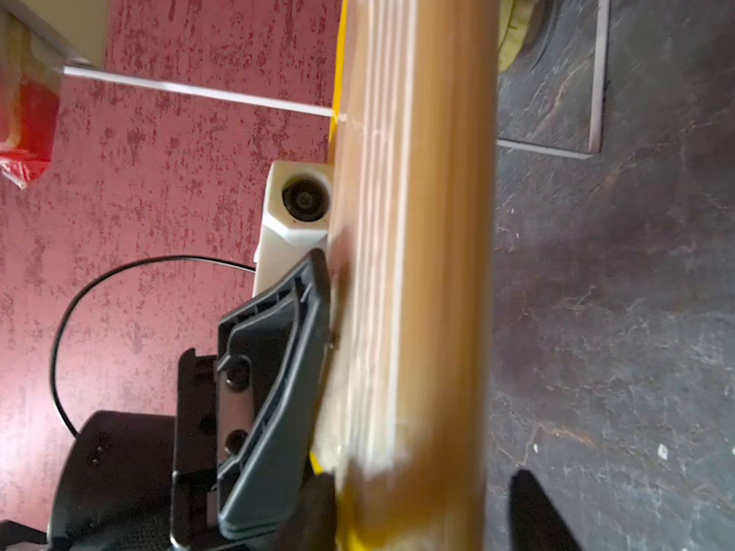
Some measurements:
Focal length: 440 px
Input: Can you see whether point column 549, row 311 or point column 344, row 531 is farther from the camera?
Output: point column 549, row 311
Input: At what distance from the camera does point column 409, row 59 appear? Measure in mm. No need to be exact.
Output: about 73 millimetres
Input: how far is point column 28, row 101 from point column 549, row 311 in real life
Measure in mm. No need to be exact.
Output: about 354 millimetres
